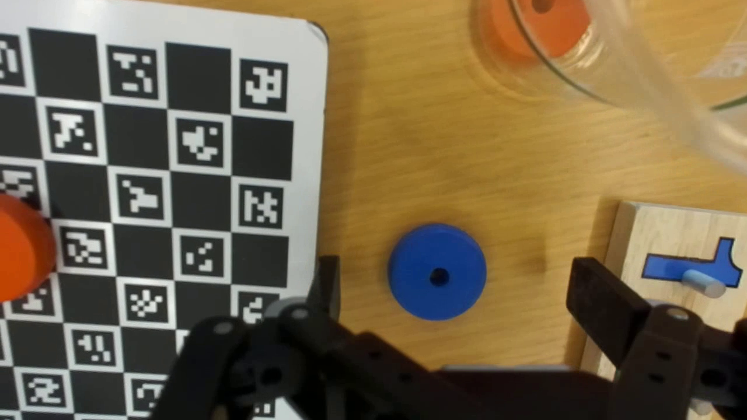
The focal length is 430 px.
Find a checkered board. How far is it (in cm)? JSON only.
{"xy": [202, 256], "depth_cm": 15.1}
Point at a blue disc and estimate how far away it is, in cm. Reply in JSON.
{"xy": [438, 242], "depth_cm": 16.0}
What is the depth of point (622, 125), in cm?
16.3
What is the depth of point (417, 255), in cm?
16.1
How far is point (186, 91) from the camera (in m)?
0.135
